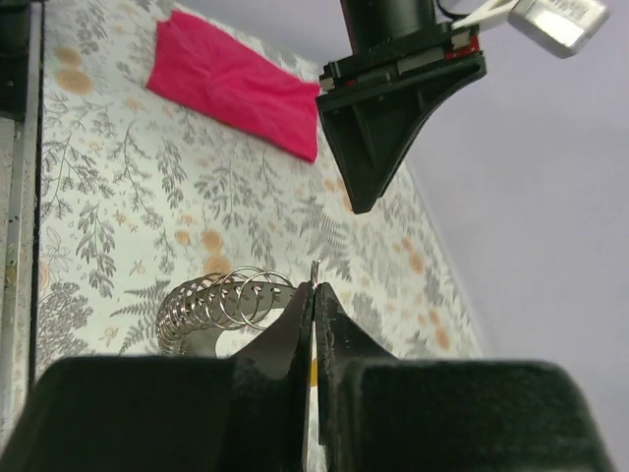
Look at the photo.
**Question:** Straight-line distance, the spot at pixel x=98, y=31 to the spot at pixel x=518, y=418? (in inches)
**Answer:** About 25.9in apart.

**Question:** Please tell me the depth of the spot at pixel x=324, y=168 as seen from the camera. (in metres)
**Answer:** Close to 0.697m.

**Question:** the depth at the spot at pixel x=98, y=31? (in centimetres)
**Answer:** 52.1cm or so.

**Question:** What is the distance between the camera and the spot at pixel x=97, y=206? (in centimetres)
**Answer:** Depth: 41.3cm.

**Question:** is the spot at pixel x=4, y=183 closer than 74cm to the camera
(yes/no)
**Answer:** Yes

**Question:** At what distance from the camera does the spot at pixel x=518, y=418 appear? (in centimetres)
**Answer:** Roughly 3.1cm from the viewpoint.

